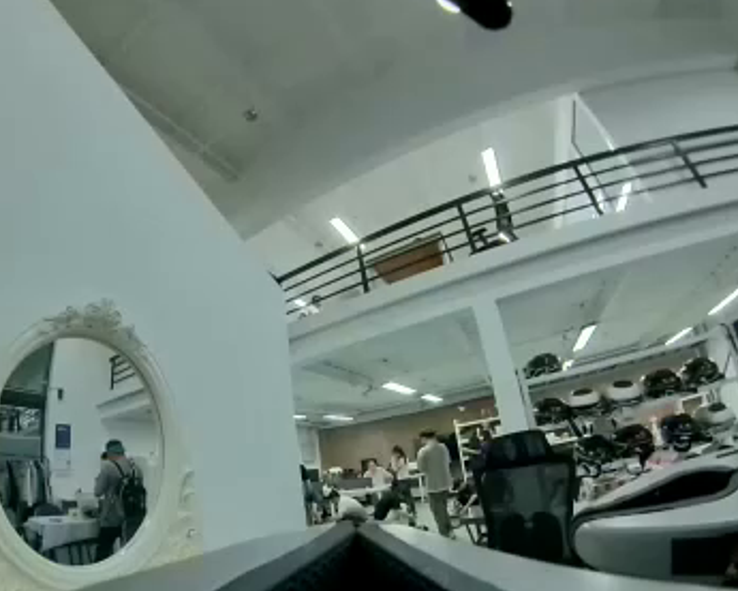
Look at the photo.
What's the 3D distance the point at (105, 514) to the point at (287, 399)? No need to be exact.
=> 88 centimetres
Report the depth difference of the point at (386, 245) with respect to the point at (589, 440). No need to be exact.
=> 170 centimetres
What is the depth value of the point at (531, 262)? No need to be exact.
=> 282 centimetres
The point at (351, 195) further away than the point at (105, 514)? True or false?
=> true
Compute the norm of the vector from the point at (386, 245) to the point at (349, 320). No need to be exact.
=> 101 centimetres
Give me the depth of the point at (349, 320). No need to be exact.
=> 351 centimetres
